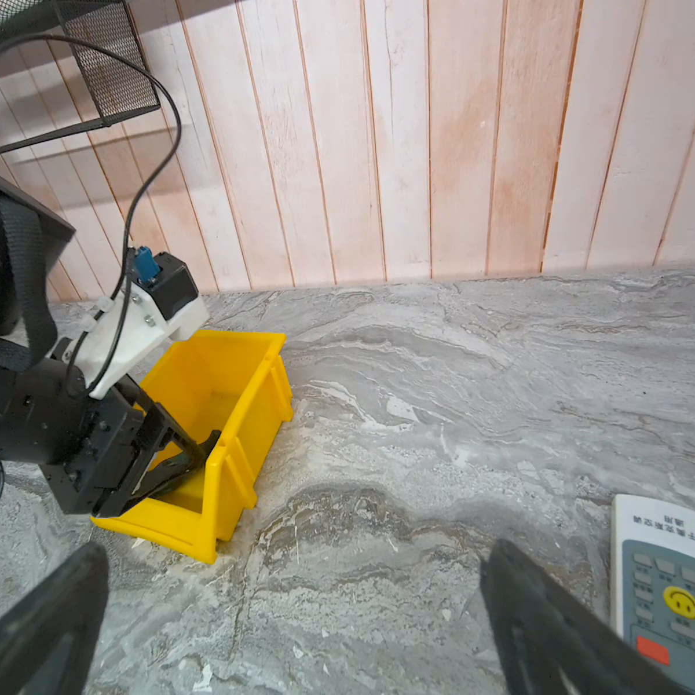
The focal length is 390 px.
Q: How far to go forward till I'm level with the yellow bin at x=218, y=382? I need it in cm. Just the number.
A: 30.4
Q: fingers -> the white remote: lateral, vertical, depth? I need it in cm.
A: 21.2 to the right / 12.1 down / 6.8 forward
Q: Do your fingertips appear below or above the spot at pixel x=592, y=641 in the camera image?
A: above
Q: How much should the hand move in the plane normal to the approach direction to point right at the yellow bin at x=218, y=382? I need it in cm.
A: 8.0 to the left / 14.7 down
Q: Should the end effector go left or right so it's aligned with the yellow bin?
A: left
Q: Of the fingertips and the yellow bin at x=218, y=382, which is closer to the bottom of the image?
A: the fingertips
